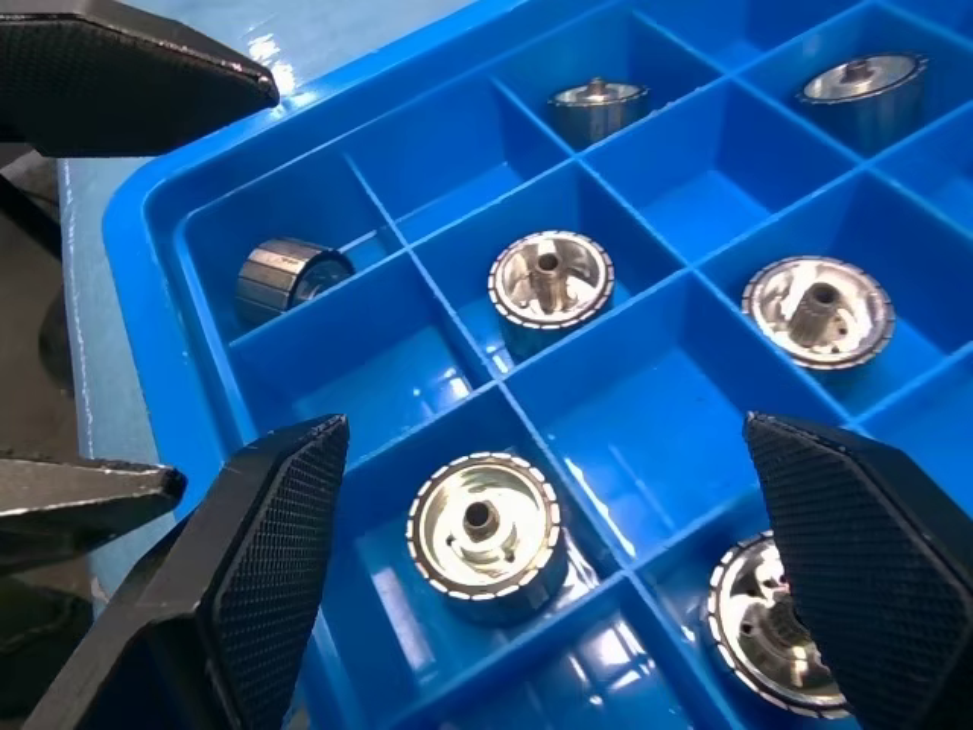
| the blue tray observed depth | 9 in. |
